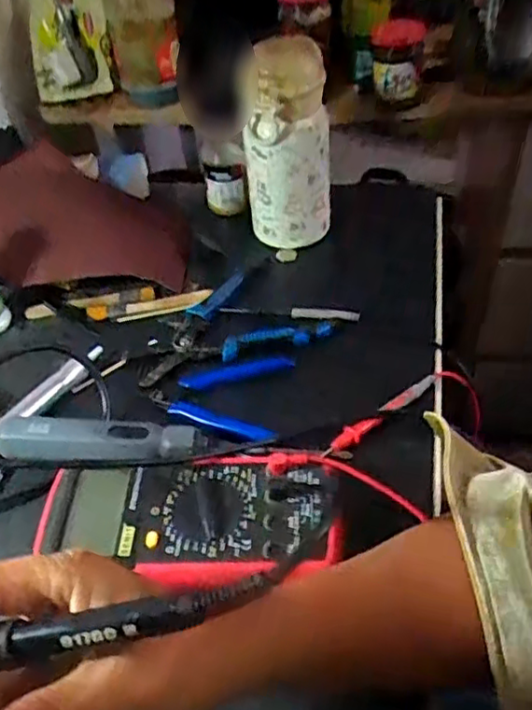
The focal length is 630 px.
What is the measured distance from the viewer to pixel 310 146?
0.578 metres

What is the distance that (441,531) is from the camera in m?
0.342

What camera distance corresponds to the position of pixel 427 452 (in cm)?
45.8

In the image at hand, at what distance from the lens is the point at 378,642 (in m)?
0.309

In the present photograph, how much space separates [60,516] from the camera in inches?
15.40

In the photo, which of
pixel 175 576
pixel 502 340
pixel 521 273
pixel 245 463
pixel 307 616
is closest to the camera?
pixel 307 616

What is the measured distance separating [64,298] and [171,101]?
0.460 meters

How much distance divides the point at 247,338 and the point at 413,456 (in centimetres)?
16.7

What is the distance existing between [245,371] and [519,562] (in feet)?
0.851

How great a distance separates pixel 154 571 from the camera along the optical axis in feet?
1.215

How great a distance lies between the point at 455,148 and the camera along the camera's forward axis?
210.3 cm

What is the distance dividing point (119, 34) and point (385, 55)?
1.197ft

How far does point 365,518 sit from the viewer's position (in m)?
0.390

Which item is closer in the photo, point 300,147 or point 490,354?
point 300,147

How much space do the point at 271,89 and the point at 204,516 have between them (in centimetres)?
35.8

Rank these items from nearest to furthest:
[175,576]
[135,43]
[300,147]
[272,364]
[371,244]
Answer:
1. [175,576]
2. [272,364]
3. [300,147]
4. [371,244]
5. [135,43]

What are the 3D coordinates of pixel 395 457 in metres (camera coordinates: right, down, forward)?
(0.095, 0.075, 0.463)

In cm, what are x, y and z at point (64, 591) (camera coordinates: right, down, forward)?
(-7.7, 9.0, 24.0)

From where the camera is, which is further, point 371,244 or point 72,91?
point 72,91

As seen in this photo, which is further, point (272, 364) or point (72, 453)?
point (272, 364)

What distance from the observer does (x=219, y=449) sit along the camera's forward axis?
0.436 metres

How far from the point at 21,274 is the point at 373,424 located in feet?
1.174

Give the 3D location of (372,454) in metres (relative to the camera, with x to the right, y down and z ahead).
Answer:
(0.079, 0.074, 0.466)
